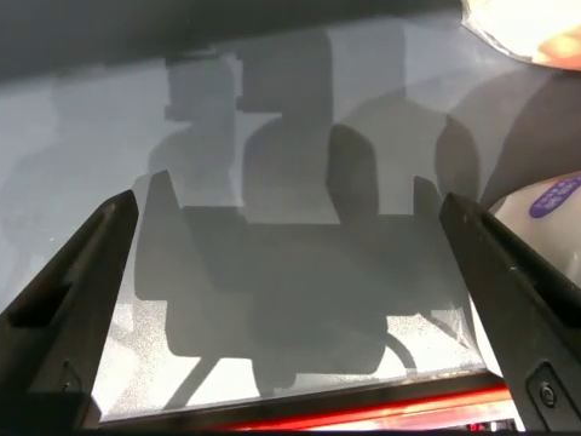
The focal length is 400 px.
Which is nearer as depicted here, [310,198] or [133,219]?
[133,219]

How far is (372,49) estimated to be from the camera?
16.1 cm

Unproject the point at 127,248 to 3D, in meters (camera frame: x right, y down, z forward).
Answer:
(-0.050, 0.009, 0.119)

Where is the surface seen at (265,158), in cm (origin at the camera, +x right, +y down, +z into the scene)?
(-1.0, -2.3, 15.5)

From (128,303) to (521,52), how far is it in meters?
0.18

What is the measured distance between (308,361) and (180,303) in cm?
5.2

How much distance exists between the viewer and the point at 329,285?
0.15 metres

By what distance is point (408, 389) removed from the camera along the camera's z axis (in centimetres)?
15.1

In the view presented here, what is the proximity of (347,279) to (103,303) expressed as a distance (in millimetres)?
88

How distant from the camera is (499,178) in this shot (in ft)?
0.53

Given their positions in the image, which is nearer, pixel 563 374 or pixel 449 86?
pixel 563 374

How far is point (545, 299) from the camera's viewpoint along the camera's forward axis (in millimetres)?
91

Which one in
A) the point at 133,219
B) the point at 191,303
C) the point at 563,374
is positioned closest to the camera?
the point at 563,374

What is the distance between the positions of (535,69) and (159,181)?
15.3 centimetres

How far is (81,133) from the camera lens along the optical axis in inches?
6.03

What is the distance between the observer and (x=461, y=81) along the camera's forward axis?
0.16m

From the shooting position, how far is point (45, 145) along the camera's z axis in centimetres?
15.2

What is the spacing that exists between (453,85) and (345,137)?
47 millimetres

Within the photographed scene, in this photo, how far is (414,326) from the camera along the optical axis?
0.15m

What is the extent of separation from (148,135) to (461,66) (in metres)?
0.13

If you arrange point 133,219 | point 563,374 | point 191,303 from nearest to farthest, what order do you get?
point 563,374 < point 133,219 < point 191,303

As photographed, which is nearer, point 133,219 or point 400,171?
point 133,219

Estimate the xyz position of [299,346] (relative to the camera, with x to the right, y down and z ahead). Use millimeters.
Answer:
(3, 48, 150)
